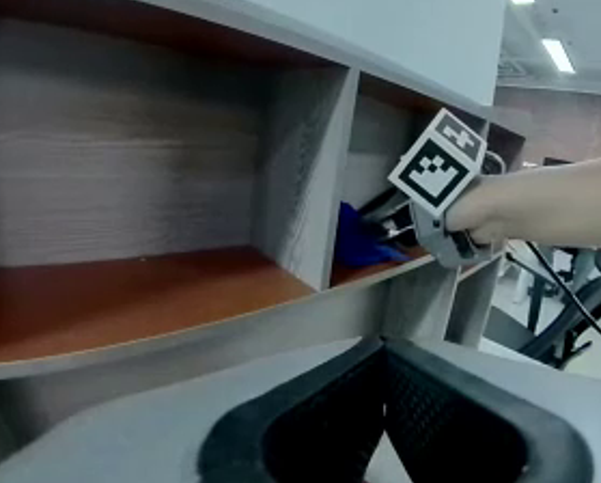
Distance of the spot at (143,167) from the lens? Reply in plain English.
That's 31 centimeters.

please estimate depth for the spot at (93,16)
Reply in plain English.
18 centimeters or so.

Compute the depth of the spot at (162,371) in camera coordinates. Reply in plain English.
It's about 39 centimeters away.

